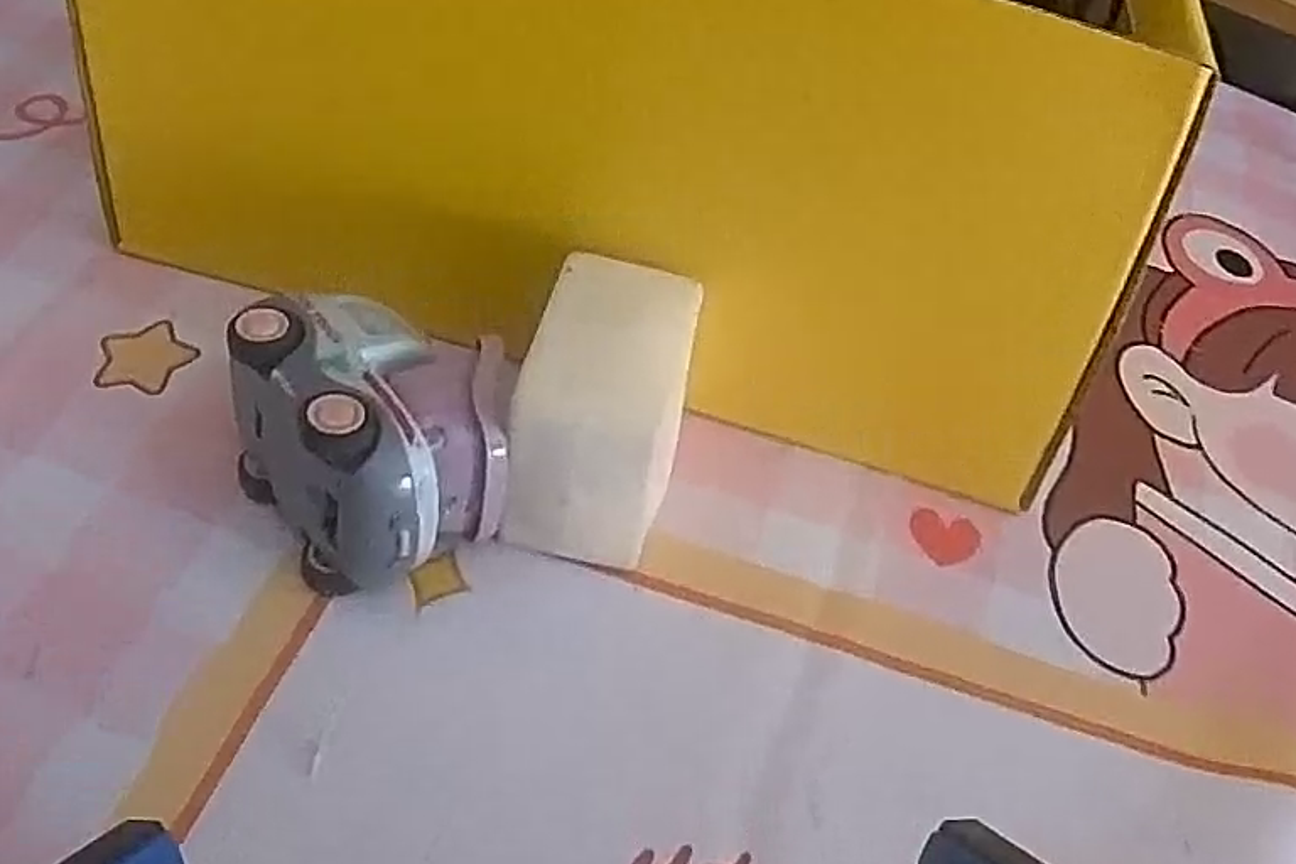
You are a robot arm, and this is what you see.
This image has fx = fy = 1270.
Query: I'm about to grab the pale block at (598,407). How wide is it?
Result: 3.1 centimetres
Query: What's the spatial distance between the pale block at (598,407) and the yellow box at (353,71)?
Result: 9.0 centimetres
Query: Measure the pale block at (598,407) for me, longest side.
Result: 6.1 centimetres
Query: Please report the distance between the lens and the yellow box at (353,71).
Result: 24.9 centimetres
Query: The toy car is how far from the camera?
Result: 22.4 centimetres
